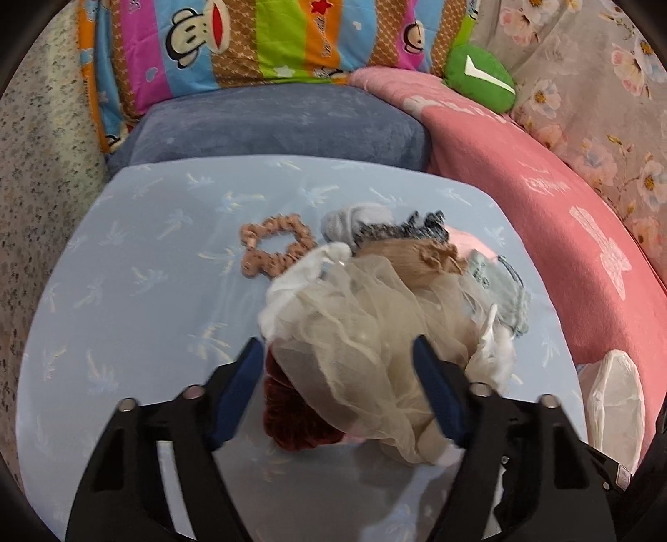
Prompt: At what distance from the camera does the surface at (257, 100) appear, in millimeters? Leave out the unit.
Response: 532

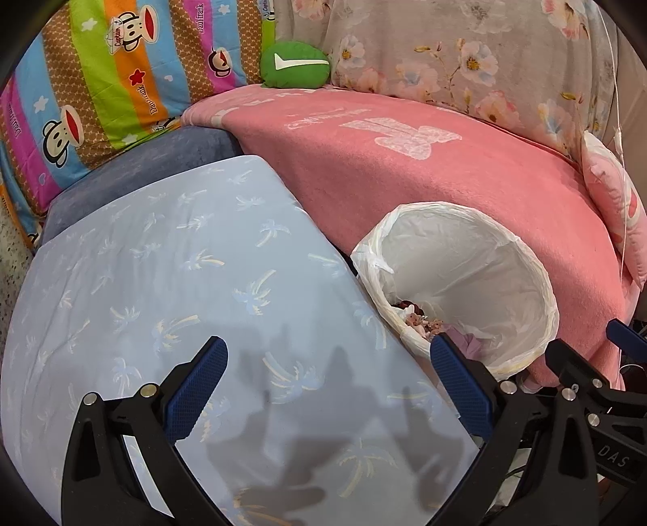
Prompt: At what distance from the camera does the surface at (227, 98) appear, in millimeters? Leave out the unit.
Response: 810

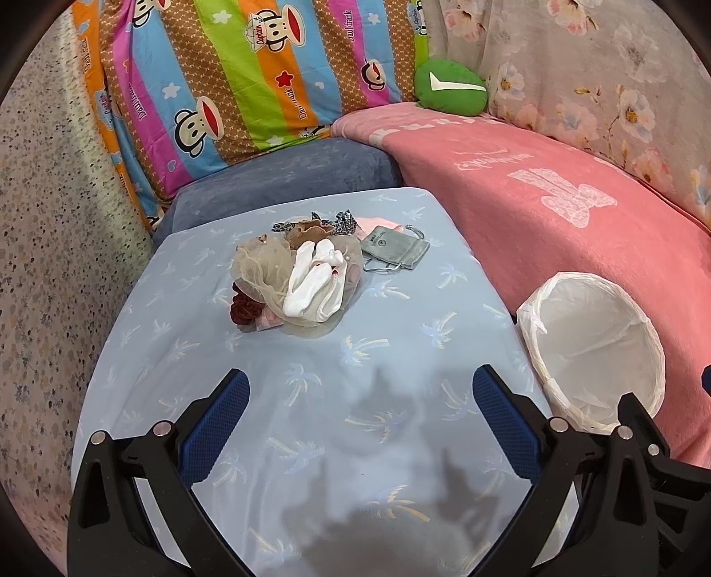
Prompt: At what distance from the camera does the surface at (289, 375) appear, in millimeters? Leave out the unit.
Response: 283

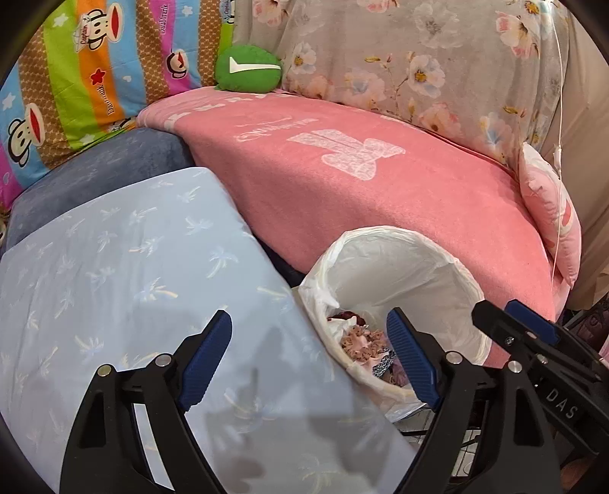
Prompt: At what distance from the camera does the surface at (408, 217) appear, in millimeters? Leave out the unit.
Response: 340

